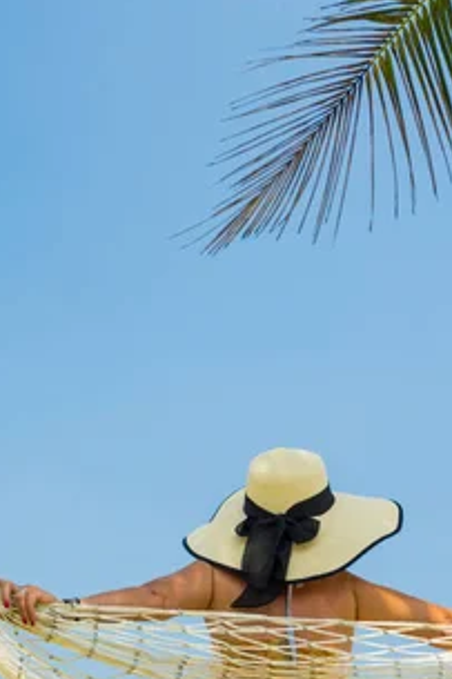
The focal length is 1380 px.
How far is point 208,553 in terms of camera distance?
2.66 meters

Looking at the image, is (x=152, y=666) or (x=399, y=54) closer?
(x=152, y=666)

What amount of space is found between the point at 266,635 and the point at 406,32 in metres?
1.72

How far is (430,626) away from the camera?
7.63ft

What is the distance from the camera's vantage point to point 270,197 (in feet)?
11.2

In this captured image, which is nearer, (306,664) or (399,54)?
(306,664)

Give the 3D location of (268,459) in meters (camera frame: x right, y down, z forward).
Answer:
(0.08, 0.24, 2.74)

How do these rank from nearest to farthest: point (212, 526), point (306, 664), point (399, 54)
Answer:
point (306, 664) < point (212, 526) < point (399, 54)

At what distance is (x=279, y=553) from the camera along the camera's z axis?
2.62 metres

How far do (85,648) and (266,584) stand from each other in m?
0.42

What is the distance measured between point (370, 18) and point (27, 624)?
6.01 feet

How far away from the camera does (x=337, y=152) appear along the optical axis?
343 cm

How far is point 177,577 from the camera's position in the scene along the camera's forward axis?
2646 millimetres

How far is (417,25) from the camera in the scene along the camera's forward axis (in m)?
3.46

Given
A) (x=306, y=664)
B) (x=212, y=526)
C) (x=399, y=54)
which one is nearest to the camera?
(x=306, y=664)

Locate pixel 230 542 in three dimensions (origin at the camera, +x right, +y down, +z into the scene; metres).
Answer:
(0.01, 0.39, 2.68)

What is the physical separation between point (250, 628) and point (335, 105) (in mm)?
1586

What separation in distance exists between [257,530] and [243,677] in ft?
1.32

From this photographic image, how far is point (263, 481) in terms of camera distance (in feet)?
8.94

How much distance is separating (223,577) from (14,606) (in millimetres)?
480

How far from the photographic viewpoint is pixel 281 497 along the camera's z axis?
2.70 metres

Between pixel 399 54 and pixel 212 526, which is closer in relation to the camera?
pixel 212 526

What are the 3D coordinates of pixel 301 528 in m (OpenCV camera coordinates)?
(0.14, 0.36, 2.64)
